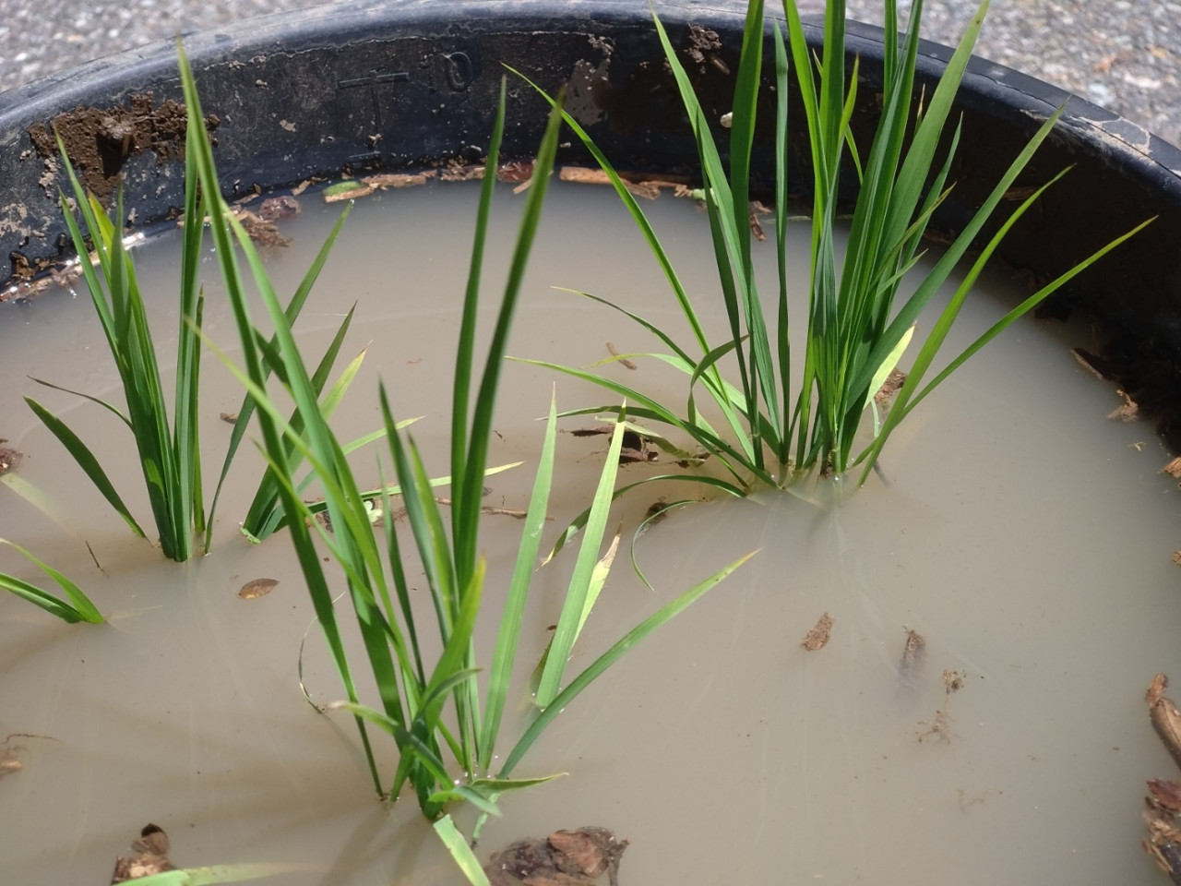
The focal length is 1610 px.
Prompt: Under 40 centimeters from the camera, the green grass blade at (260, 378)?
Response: no

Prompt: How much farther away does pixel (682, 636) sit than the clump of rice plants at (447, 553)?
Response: Just about 19.9 centimeters.

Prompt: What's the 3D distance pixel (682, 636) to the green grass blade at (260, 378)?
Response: 28.8 centimeters or so.

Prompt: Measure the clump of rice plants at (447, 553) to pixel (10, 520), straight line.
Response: Around 34.1 centimeters.

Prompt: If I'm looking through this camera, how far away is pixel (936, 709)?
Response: Around 72.4 centimeters.

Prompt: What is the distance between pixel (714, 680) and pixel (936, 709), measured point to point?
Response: The distance is about 10.0 centimeters.

